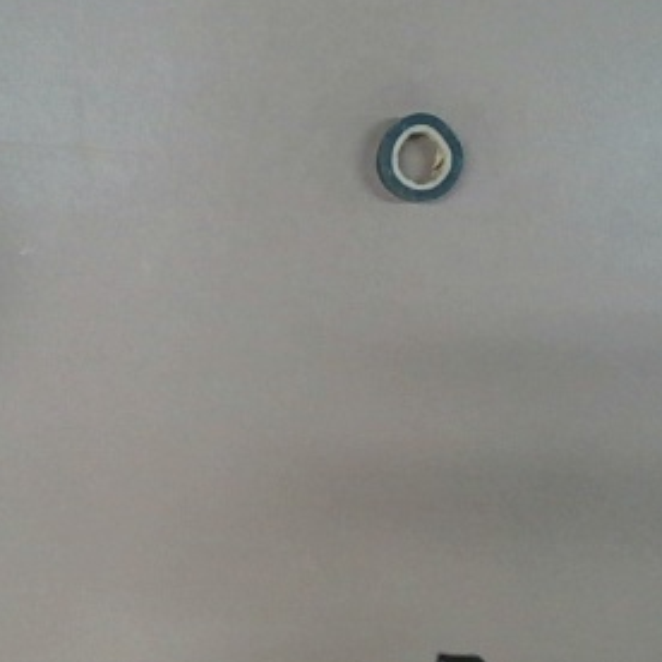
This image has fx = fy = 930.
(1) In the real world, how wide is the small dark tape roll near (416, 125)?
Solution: approx. 5.5 cm
